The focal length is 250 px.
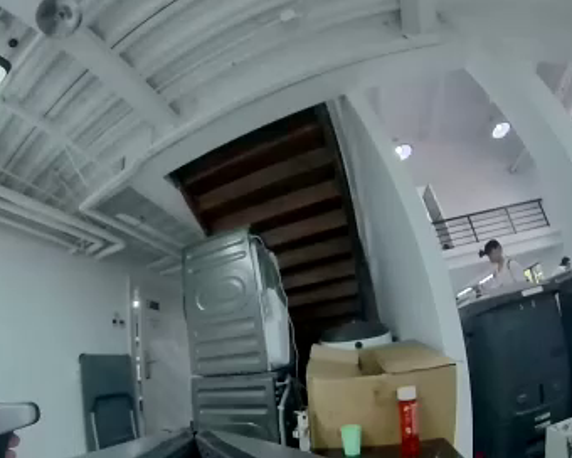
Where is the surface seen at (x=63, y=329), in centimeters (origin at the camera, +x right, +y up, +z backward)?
(-192.7, -78.9, -153.6)

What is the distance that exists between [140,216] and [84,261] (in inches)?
30.49

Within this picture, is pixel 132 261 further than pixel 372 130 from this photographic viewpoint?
Yes

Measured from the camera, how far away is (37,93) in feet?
3.561

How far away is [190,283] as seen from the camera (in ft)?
4.703

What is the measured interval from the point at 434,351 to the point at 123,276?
9.753 feet

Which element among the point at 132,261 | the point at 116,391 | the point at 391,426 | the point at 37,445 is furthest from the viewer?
the point at 132,261

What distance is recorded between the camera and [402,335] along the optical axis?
68.80 inches

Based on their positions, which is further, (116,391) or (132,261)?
(132,261)

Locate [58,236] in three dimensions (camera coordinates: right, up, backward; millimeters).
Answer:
(-2085, 62, -1797)

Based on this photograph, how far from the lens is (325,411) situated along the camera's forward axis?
805mm

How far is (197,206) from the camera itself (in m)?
2.160

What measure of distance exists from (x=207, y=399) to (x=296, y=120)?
197.1 centimetres

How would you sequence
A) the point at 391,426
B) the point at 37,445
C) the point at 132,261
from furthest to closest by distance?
the point at 132,261 > the point at 37,445 > the point at 391,426

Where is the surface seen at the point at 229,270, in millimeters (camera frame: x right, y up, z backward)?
(-314, -228, -1415)

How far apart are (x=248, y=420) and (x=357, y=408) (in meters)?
0.616

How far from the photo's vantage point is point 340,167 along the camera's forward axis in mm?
2071

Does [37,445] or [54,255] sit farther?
[54,255]

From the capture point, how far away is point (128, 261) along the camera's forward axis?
271.2cm

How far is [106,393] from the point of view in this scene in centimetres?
155.8

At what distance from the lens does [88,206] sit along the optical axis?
1.661 metres

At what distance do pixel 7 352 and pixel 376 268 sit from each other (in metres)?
3.278

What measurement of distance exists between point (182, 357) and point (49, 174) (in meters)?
2.698
